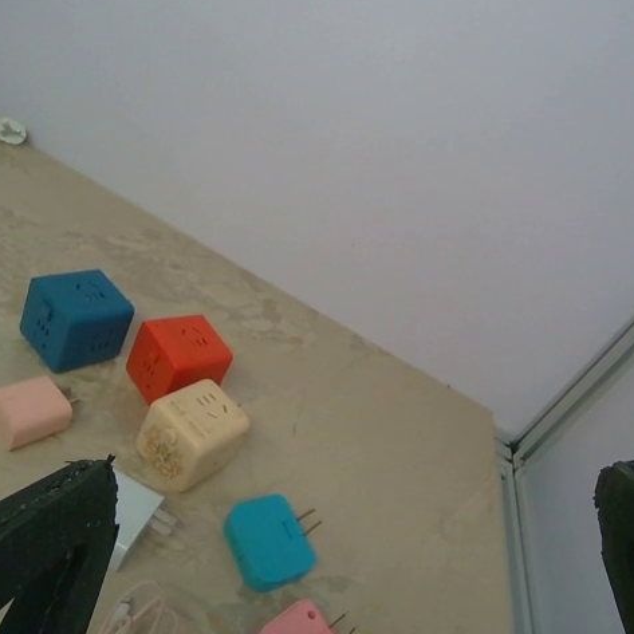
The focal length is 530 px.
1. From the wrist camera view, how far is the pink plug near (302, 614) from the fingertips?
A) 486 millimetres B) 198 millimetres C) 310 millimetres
C) 310 millimetres
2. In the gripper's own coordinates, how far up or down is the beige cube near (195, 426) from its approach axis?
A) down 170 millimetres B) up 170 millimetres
A) down 170 millimetres
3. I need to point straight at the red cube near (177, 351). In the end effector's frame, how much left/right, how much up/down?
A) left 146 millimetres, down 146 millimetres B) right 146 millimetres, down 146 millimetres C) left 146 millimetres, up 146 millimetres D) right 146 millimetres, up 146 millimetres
A) left 146 millimetres, down 146 millimetres
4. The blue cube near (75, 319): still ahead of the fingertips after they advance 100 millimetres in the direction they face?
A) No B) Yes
B) Yes
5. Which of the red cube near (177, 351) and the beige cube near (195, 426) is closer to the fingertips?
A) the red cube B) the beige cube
B) the beige cube
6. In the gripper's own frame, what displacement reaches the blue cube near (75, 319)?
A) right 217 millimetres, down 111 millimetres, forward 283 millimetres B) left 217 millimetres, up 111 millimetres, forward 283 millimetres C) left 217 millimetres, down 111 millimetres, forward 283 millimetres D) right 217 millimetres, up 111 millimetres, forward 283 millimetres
C) left 217 millimetres, down 111 millimetres, forward 283 millimetres
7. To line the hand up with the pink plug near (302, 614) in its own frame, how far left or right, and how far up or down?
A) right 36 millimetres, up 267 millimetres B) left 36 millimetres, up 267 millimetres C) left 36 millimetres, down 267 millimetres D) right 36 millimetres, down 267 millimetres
C) left 36 millimetres, down 267 millimetres
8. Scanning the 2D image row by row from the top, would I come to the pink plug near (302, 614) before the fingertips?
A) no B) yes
A) no
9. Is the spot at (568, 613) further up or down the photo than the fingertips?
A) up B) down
B) down
